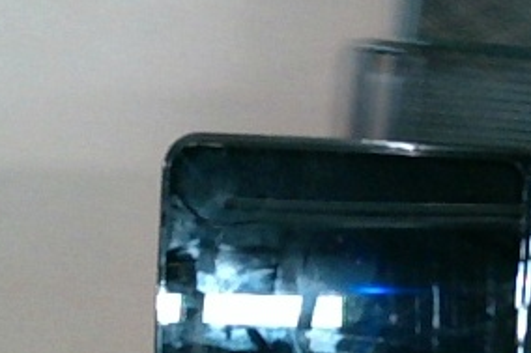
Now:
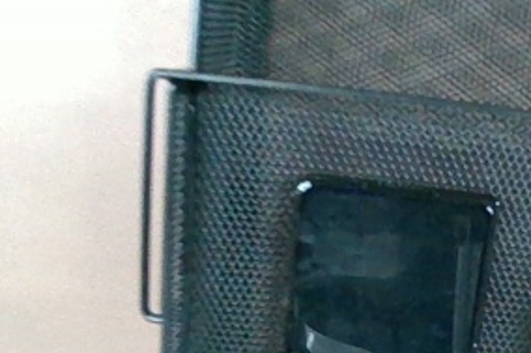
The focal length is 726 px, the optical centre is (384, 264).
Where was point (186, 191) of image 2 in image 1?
hidden
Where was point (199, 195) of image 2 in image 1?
hidden
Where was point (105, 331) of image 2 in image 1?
hidden
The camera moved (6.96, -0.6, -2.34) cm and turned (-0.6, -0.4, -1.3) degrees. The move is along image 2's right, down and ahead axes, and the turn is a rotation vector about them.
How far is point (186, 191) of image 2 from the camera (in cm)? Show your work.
In image 1: hidden, so can't triangulate
Depth ≈ 25.1 cm
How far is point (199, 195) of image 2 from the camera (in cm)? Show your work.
In image 1: hidden, so can't triangulate
Depth ≈ 26.0 cm
